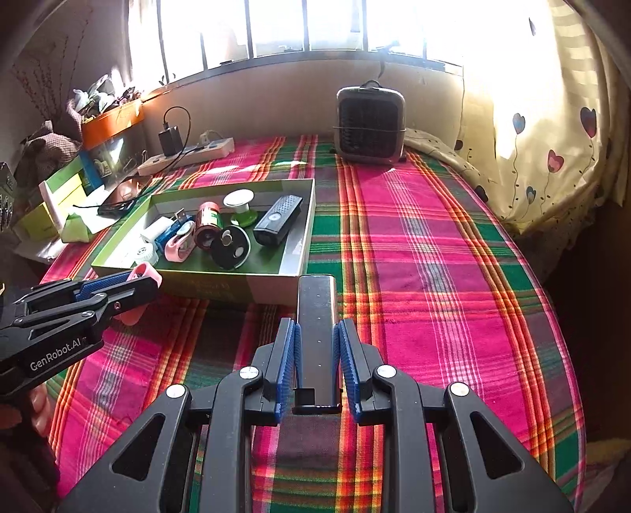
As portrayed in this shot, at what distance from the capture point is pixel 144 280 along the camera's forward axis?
0.443 feet

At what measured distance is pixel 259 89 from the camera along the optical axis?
1.563 ft

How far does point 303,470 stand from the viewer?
103 mm

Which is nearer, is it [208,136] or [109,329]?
[109,329]

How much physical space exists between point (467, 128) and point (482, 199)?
7.58 inches

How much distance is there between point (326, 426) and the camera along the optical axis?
0.404ft

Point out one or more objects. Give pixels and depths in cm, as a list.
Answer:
- small heater [370,124]: 33.1 cm
- black remote [278,219]: 23.1 cm
- red bottle [207,227]: 22.0 cm
- plaid cloth [434,276]: 20.1 cm
- black disc [231,246]: 21.5 cm
- pink clip [141,271]: 14.9 cm

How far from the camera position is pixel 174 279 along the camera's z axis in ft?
0.585

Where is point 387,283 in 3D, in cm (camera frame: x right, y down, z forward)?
(6.2, 1.6, 19.9)

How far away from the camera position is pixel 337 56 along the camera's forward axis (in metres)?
0.403

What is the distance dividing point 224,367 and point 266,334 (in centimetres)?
4.1

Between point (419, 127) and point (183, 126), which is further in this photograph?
point (183, 126)

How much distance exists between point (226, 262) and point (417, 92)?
21.92 inches

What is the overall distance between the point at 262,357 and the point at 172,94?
765mm

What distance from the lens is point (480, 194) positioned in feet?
1.248

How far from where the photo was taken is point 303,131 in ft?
1.772

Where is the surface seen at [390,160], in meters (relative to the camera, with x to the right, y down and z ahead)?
(0.127, -0.174, 0.367)

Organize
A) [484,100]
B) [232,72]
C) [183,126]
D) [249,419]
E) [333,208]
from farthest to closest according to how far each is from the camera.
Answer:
[183,126] > [232,72] > [484,100] > [333,208] > [249,419]
